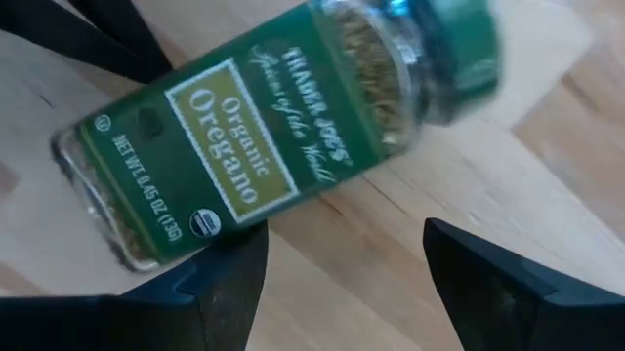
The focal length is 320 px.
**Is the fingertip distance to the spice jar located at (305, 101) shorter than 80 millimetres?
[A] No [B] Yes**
B

